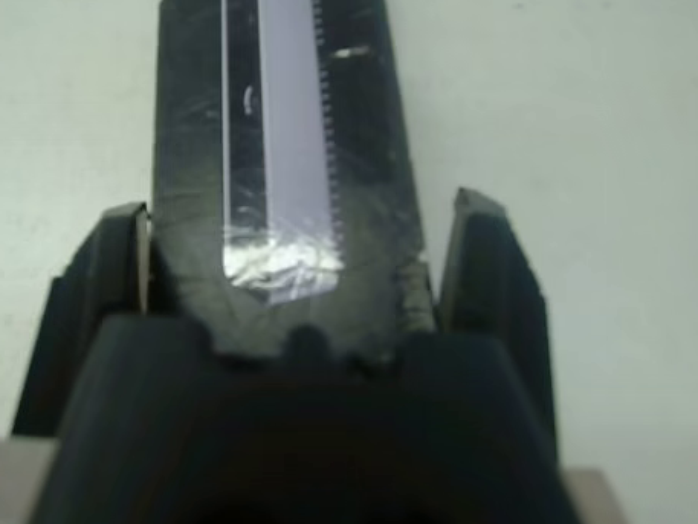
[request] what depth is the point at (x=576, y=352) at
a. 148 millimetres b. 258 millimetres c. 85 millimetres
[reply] a
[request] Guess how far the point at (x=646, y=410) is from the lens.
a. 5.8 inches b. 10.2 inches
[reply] a
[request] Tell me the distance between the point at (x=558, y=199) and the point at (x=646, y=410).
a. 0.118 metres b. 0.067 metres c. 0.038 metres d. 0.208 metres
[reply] b
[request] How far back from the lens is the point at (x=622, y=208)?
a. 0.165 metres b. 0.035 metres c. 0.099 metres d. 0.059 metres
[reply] a
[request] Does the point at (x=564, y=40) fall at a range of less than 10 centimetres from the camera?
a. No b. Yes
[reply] a
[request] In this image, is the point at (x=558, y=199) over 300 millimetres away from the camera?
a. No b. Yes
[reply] a
